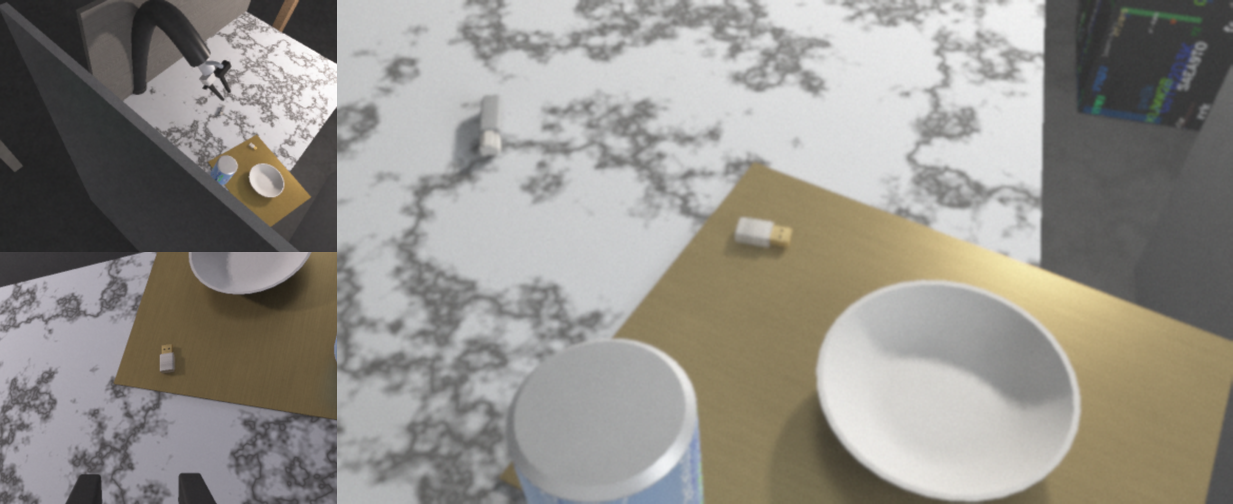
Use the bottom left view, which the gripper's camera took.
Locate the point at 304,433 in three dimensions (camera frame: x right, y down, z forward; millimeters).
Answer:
(127, 52, 355)

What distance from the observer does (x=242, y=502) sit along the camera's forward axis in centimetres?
34.4

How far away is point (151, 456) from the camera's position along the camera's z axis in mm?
386

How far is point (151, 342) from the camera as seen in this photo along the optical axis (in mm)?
441

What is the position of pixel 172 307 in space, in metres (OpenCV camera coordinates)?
(0.005, -0.085, 0.454)

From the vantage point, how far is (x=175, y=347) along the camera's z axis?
1.410 feet

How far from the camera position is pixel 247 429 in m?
0.371

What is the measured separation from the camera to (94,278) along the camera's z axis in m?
0.515

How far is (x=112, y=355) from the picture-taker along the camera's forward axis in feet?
1.487

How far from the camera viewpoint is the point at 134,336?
1.484 feet

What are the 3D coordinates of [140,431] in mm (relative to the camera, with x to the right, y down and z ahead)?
(-31, 58, 401)

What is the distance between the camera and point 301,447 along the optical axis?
350 mm
